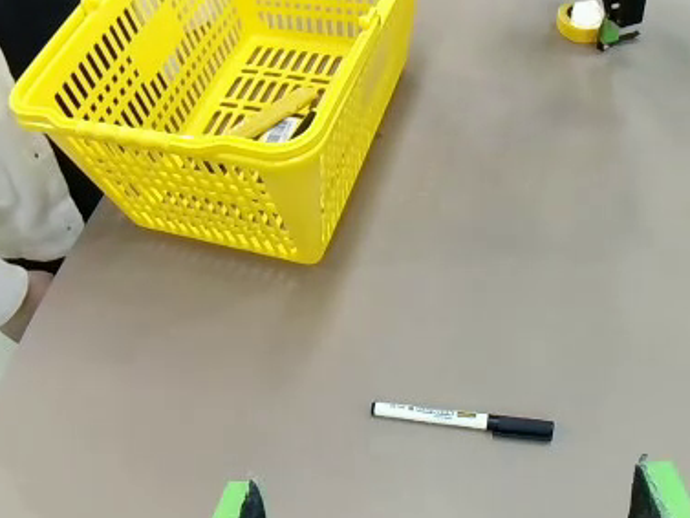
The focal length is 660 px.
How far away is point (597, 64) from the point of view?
67.2 centimetres

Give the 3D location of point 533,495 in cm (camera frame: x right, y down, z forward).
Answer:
(13.4, 17.1, 44.5)

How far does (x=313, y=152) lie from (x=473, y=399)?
0.227m

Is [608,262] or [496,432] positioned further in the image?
[608,262]

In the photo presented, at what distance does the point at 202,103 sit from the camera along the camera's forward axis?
0.675 meters

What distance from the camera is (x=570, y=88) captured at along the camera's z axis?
65.5 centimetres

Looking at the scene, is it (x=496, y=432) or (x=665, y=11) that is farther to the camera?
(x=665, y=11)

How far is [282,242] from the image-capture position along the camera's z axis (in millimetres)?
529

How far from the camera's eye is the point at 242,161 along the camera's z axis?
404 mm

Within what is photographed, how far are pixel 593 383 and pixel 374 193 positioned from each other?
259 millimetres

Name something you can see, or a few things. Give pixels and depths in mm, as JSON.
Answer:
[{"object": "marker", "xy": [462, 420], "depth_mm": 478}, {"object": "basket", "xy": [237, 39], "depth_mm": 715}]

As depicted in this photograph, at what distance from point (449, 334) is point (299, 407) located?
0.434 ft

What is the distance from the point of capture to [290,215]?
478mm

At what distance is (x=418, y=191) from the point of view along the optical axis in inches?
23.66

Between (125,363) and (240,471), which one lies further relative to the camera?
(125,363)

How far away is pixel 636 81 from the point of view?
65.5 centimetres

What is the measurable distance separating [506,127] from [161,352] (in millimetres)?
387

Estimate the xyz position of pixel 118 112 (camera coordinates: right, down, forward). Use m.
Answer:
(-0.204, -0.130, 0.559)
